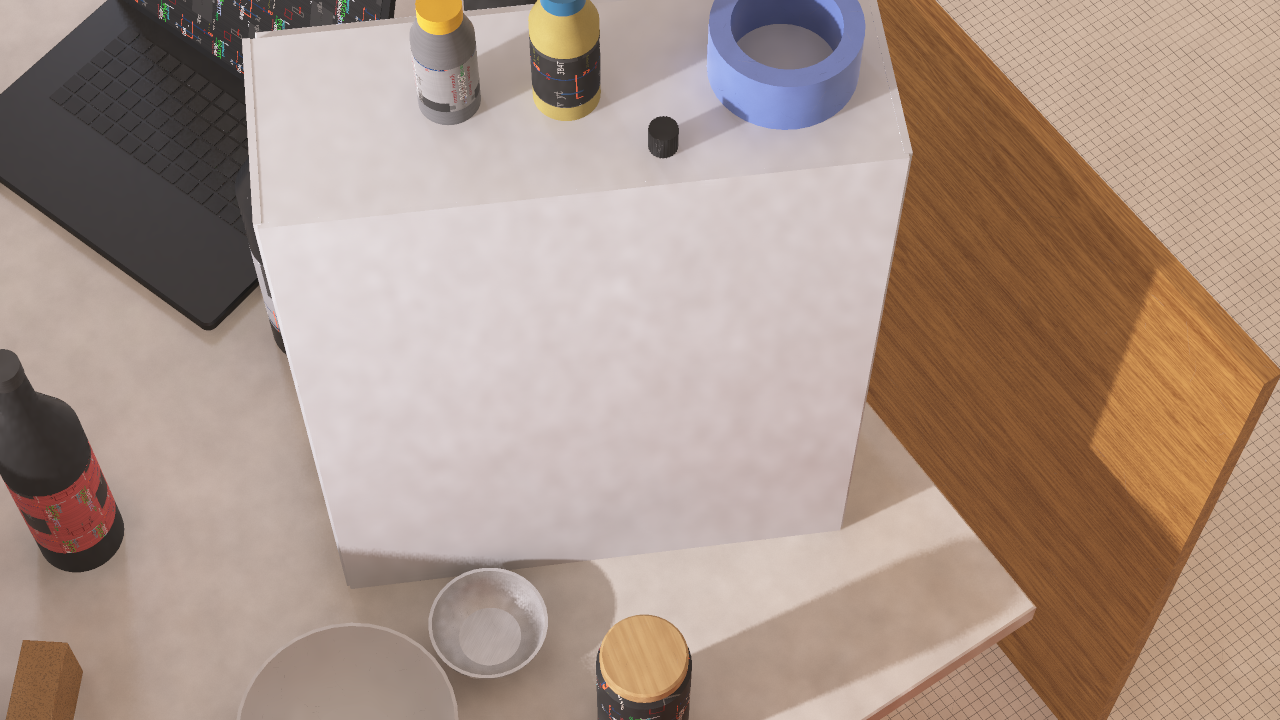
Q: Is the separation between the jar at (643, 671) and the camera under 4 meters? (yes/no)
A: yes
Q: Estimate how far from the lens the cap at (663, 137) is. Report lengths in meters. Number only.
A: 1.51
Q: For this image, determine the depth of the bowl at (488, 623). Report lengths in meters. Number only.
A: 1.98
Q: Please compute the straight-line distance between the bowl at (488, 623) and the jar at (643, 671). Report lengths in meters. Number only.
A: 0.22
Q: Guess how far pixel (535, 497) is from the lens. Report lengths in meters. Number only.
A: 1.89
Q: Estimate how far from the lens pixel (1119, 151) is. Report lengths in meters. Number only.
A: 2.98
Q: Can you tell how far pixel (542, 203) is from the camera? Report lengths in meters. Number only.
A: 1.52
